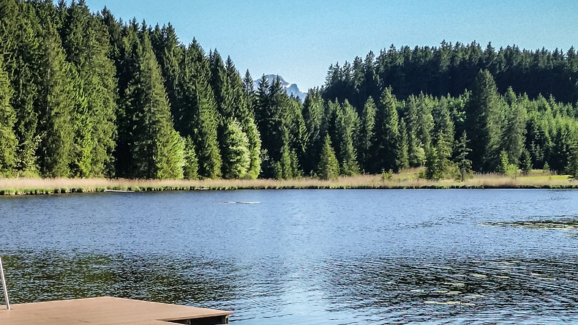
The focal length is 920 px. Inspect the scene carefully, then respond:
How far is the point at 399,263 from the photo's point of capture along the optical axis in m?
22.2

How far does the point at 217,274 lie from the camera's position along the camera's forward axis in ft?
62.6

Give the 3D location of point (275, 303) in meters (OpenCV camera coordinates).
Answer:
(-0.22, 2.32, 15.07)

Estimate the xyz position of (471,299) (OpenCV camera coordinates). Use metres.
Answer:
(3.04, 2.33, 15.90)

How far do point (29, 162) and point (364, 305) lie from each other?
217 feet

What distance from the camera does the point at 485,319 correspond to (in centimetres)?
1375

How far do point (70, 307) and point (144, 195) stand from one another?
59.0 m

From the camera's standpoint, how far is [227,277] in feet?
60.7

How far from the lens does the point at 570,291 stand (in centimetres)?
1700

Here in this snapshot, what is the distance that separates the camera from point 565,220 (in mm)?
39244

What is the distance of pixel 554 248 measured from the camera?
25923 millimetres

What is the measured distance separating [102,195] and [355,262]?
158 ft

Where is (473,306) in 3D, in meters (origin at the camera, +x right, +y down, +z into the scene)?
(2.92, 2.32, 15.11)

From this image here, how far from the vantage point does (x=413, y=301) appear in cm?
1557

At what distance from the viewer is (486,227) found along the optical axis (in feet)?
116
